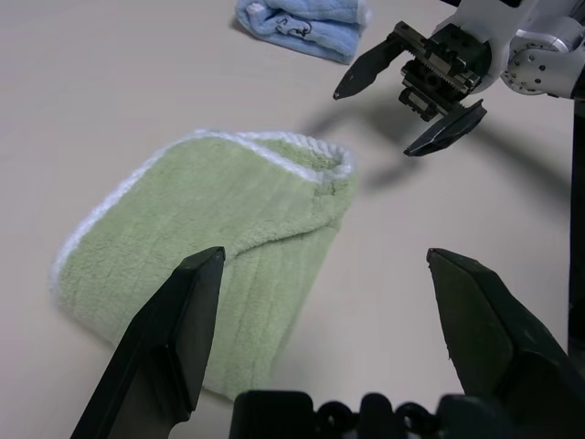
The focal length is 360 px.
Query: Is the point at [223, 394] farther from the camera than the point at [327, 83]?
A) Yes
B) No
Result: B
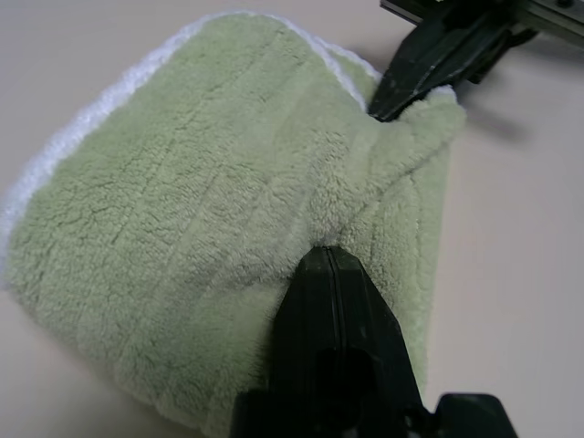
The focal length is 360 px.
Query: Is the point at [124, 270] farther from the camera than the point at [290, 132]?
A) No
B) Yes
Result: A
